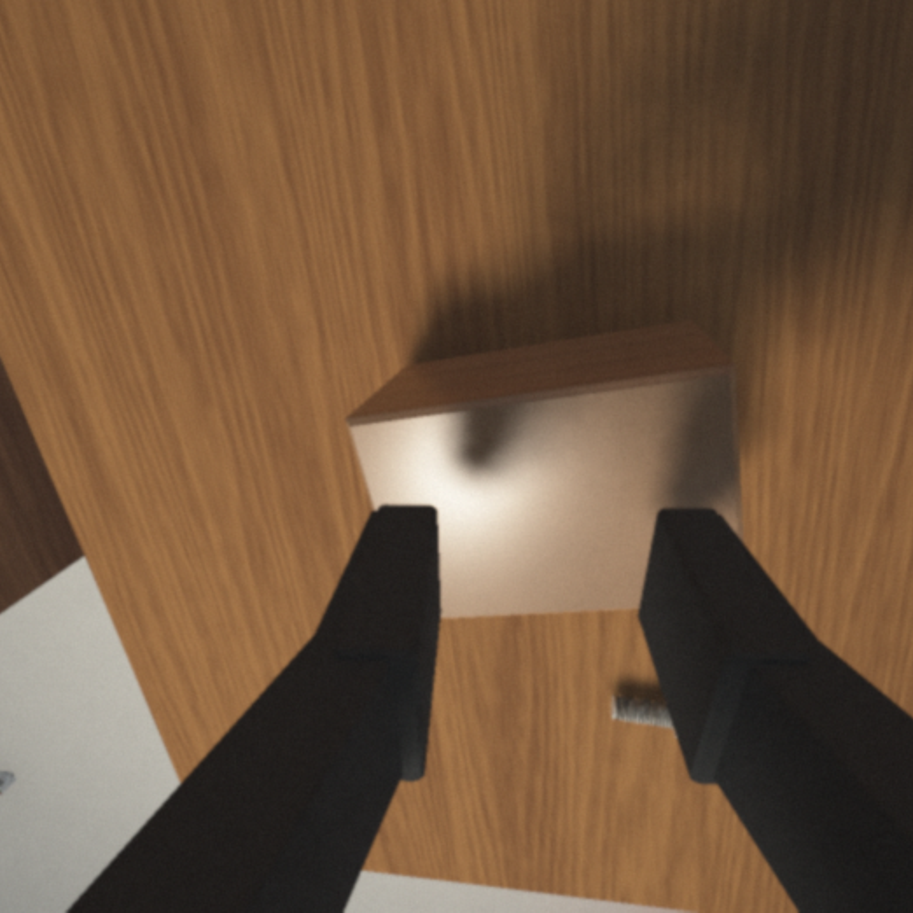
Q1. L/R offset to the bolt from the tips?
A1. right 40mm

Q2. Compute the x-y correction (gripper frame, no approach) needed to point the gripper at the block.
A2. right 4mm; up 5mm

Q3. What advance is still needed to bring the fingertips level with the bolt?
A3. about 46mm

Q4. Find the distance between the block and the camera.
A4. about 108mm

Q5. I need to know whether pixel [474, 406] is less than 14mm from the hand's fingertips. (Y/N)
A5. N

